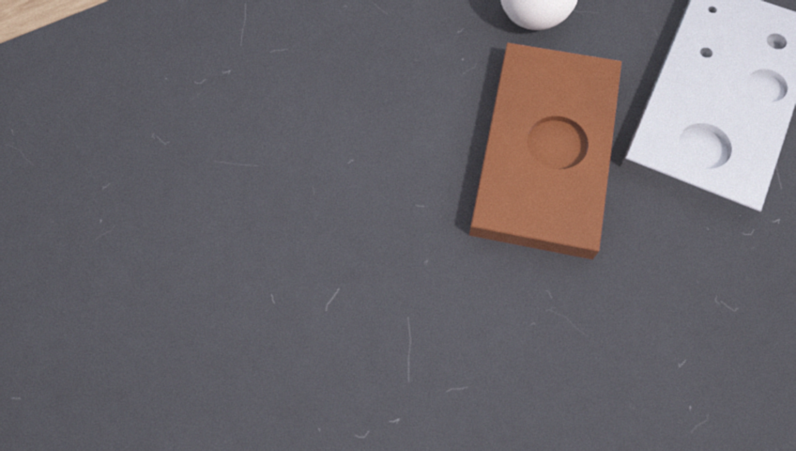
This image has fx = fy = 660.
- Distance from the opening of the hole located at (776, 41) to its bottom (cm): 0.6
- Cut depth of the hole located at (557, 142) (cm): 0.5
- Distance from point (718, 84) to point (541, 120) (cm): 9.2
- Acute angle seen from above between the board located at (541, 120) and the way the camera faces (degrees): 17
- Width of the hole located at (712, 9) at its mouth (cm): 0.5
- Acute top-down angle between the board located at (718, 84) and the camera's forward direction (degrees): 31
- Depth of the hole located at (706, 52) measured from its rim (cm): 0.6
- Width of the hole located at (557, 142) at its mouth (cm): 2.9
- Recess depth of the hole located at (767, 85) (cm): 0.3
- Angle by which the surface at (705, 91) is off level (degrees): 0
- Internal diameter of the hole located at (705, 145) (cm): 2.5
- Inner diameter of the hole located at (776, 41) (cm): 1.0
